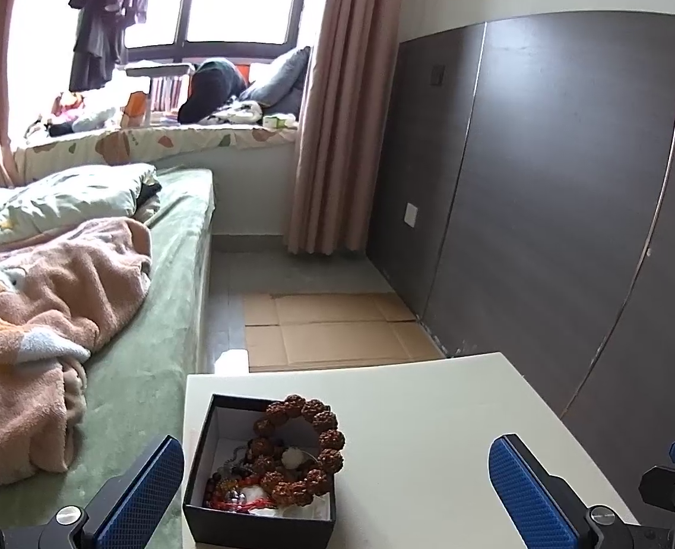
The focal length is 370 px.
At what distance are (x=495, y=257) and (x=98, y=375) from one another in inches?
39.76

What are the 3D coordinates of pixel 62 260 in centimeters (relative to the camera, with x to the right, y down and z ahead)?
(-40.2, -3.8, 42.7)

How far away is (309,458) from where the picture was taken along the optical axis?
0.911ft

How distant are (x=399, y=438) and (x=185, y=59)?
2696mm

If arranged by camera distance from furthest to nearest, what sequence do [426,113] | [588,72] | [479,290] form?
[426,113] > [479,290] > [588,72]

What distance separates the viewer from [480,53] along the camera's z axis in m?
1.014

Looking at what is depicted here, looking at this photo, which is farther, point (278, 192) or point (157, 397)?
point (278, 192)

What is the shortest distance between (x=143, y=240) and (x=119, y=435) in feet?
1.465

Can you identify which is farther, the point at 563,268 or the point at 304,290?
the point at 304,290

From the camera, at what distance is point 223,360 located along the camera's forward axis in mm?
1073

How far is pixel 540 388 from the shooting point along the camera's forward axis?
798 mm

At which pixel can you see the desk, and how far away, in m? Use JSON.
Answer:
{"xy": [419, 511], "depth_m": 0.263}

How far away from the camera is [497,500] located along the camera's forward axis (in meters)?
0.273

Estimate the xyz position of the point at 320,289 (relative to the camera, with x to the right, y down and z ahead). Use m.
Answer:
(-0.075, 0.066, 1.590)

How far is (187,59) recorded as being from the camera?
2.101m

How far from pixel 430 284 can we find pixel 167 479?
134.6cm

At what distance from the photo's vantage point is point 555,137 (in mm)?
765

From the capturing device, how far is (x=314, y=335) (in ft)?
4.149
